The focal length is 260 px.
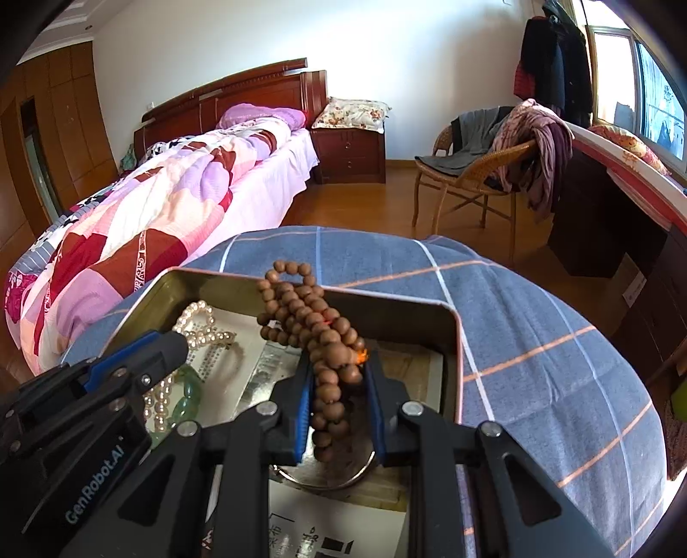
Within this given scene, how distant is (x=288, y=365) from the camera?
160 millimetres

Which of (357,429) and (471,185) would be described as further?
(471,185)

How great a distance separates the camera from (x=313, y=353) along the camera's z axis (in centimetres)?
10.6

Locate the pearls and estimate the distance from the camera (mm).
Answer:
(202, 326), 177 mm

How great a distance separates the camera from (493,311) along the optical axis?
16.5 centimetres

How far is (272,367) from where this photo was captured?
0.522 feet

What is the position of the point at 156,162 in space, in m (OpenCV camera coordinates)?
(-0.907, -0.665, 0.986)

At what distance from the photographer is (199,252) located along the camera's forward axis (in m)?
0.638

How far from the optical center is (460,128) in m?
1.010

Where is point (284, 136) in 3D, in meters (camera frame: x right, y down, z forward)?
(-0.297, -0.921, 1.333)

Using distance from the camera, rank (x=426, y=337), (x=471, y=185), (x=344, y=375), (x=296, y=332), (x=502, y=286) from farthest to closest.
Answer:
1. (x=471, y=185)
2. (x=502, y=286)
3. (x=426, y=337)
4. (x=296, y=332)
5. (x=344, y=375)

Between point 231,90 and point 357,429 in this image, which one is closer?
point 357,429

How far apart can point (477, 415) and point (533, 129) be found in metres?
0.943

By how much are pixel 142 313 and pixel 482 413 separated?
23.0 centimetres

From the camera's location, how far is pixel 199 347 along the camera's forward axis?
0.561ft

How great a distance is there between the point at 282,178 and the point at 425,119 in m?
1.475

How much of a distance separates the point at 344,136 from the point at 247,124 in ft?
2.267

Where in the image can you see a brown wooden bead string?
[318, 326]

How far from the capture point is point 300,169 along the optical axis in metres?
1.483
